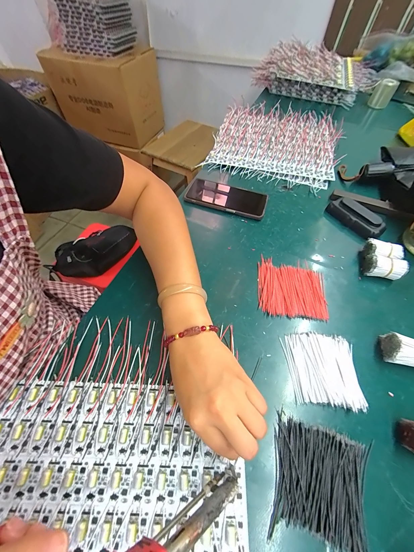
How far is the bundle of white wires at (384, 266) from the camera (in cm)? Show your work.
Edges: (360, 264), (408, 271)
Physical span: about 7.9 cm
Apparent span = sqrt((408 - 360)^2 + (271 - 264)^2) = 49 px
Focal length: about 220 px
Depth = focal length * physical span / apparent span = 220 * 7.9 / 49 = 35.5 cm
